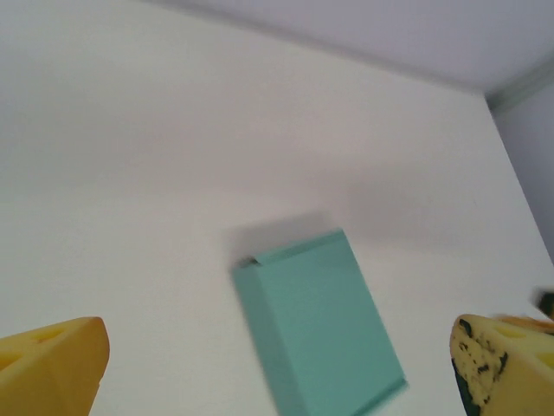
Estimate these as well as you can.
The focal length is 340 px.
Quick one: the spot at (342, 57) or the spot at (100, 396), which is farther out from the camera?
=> spot at (342, 57)
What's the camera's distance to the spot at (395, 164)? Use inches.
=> 18.3
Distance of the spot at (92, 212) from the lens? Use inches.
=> 10.7
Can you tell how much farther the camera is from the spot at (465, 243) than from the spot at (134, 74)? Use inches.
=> 5.5
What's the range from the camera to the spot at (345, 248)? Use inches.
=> 13.0
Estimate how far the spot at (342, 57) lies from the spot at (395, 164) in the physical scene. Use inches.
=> 6.9
